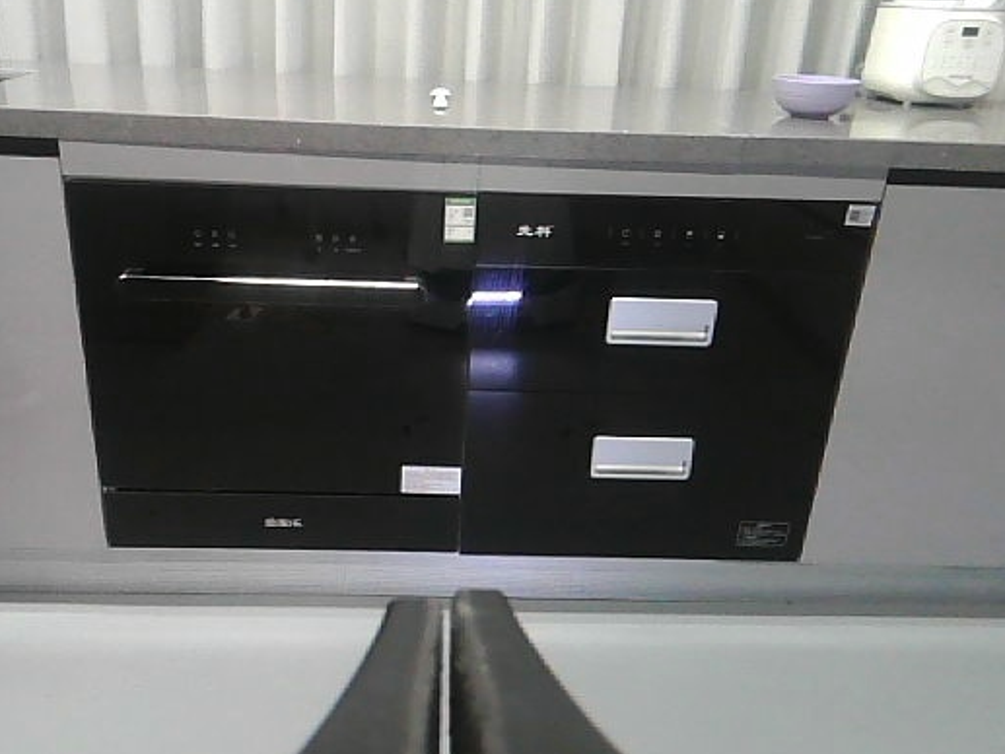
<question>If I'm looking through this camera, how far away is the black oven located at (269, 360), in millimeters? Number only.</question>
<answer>1489</answer>
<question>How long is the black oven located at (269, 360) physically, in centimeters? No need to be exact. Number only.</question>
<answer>116</answer>
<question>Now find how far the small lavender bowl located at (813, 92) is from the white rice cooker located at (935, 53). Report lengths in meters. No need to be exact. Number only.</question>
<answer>0.38</answer>
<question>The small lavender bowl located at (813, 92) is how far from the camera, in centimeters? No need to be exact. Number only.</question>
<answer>151</answer>
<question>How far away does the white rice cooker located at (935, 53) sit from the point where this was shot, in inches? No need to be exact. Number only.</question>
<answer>67</answer>
